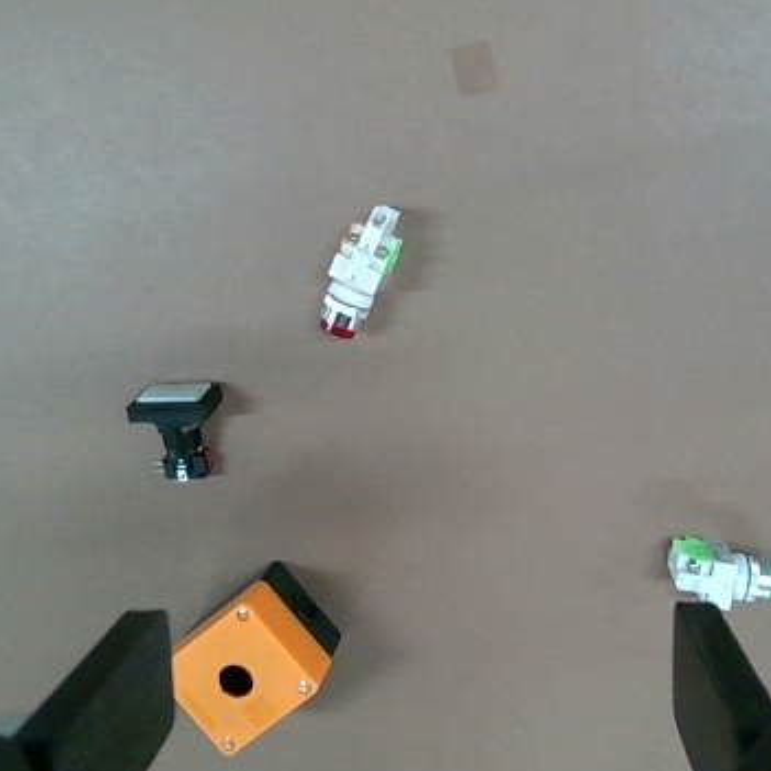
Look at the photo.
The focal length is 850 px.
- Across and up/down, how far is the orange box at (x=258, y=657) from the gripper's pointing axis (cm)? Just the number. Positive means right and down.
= (-12.3, 17.7)
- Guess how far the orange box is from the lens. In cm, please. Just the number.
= 50.3
